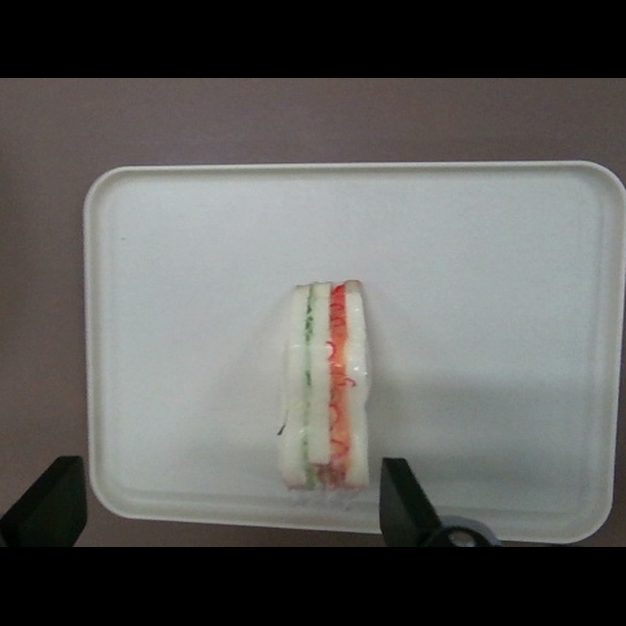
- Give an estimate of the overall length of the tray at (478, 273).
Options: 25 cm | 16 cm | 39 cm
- 39 cm
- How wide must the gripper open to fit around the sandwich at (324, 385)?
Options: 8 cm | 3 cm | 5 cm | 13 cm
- 5 cm
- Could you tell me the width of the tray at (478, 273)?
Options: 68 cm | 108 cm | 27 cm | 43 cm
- 27 cm
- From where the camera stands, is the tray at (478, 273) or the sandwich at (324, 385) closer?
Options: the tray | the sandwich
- the sandwich
